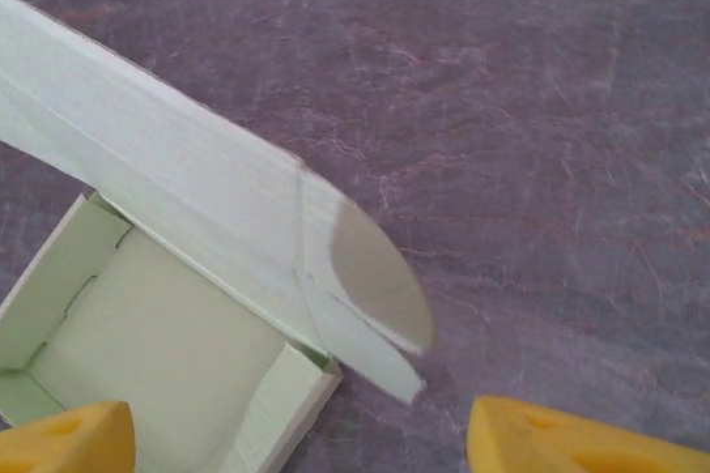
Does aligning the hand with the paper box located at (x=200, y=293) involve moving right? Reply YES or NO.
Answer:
NO.
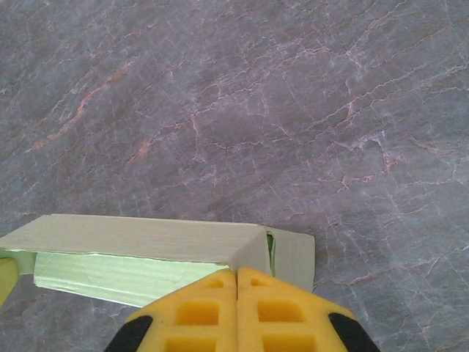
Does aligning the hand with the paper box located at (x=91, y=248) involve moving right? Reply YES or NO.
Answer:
NO.
